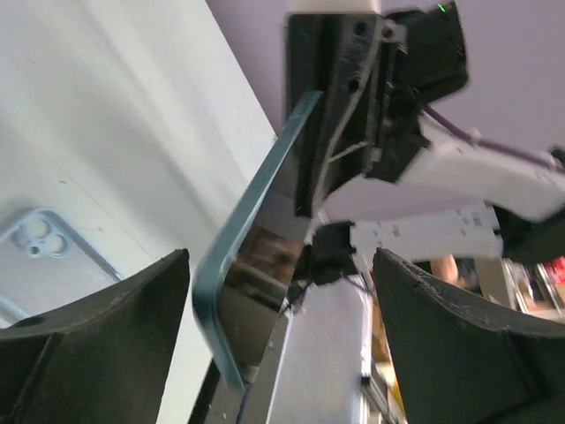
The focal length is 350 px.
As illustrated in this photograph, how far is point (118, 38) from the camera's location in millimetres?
395

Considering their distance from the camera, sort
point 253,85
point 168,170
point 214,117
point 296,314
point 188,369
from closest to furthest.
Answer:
1. point 188,369
2. point 168,170
3. point 214,117
4. point 296,314
5. point 253,85

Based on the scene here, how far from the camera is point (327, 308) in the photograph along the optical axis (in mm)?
777

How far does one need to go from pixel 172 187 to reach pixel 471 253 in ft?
1.30

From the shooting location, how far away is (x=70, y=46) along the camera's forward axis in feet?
1.10

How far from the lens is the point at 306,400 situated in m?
0.60

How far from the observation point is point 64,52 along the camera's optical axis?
32.7 centimetres

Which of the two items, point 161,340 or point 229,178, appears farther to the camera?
point 229,178

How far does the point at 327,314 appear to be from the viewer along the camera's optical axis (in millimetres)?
769

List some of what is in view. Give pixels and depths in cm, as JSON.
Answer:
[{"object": "phone", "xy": [252, 221], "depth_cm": 11.6}]

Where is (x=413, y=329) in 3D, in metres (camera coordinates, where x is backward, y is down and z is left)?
(-0.102, 0.034, -0.038)

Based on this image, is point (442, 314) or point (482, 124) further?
point (482, 124)

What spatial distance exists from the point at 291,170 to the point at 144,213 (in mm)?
254

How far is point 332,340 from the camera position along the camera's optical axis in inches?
29.85

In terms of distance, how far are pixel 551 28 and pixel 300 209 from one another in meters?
0.62

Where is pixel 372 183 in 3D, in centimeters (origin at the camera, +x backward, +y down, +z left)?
(-81.3, -7.4, -20.4)

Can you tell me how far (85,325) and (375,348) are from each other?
108.7cm

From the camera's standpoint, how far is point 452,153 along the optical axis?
342 millimetres
